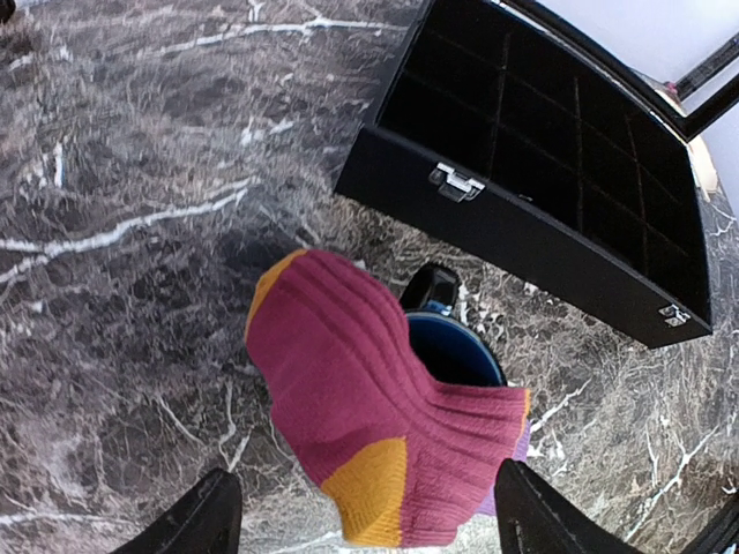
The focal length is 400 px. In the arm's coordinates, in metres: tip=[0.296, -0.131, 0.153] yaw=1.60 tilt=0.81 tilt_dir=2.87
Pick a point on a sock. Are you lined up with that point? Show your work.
Sock: pixel (407, 449)
Going straight down, the gripper lands at: (328, 464)
Offset right in the image ≈ 0.033 m
Offset up in the image ≈ 0.004 m
Image right, in the arm's axes = (cos(yaw), sin(yaw)) = (cos(1.60), sin(1.60)) = (-0.029, 1.000)
Image up, in the arm's axes = (-sin(yaw), cos(yaw)) = (-1.000, -0.029)
Move = offset right · image right + offset up · image up = 0.033 · (-0.029, 1.000) + 0.004 · (-1.000, -0.029) = (-0.005, 0.033) m
Goal = tip + move = (0.296, -0.131) + (-0.005, 0.033) = (0.291, -0.098) m
Distance to move = √((-0.005)² + 0.033²) = 0.033 m
Lined up (within 0.02 m)? 0.033 ≥ 0.02, so no
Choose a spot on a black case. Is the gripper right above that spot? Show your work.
Black case: pixel (509, 141)
Going straight down, the gripper lands at: (328, 464)
Offset right in the image ≈ 0.147 m
Offset up in the image ≈ 0.210 m
Image right, in the arm's axes = (cos(yaw), sin(yaw)) = (cos(1.60), sin(1.60)) = (-0.029, 1.000)
Image up, in the arm's axes = (-sin(yaw), cos(yaw)) = (-1.000, -0.029)
Move = offset right · image right + offset up · image up = 0.147 · (-0.029, 1.000) + 0.210 · (-1.000, -0.029) = (-0.214, 0.141) m
Goal = tip + move = (0.296, -0.131) + (-0.214, 0.141) = (0.082, 0.010) m
Distance to move = √((-0.214)² + 0.141²) = 0.256 m
Lined up (within 0.02 m)? 0.256 ≥ 0.02, so no
